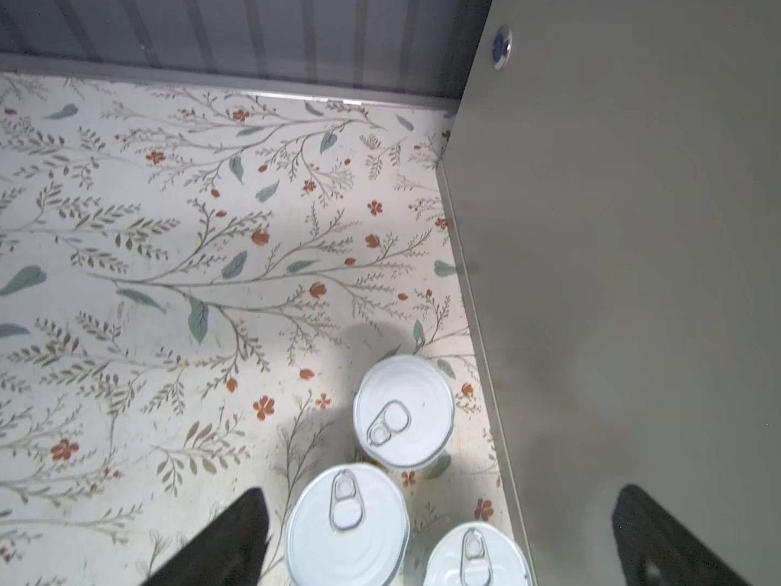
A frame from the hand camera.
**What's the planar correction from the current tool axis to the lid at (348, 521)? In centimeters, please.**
5.7 centimeters left and 13.3 centimeters down

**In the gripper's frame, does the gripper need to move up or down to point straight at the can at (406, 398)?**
down

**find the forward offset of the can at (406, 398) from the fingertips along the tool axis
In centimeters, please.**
14.8 centimeters

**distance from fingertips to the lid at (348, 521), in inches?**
6.6 inches

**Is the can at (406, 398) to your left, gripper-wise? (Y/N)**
Y

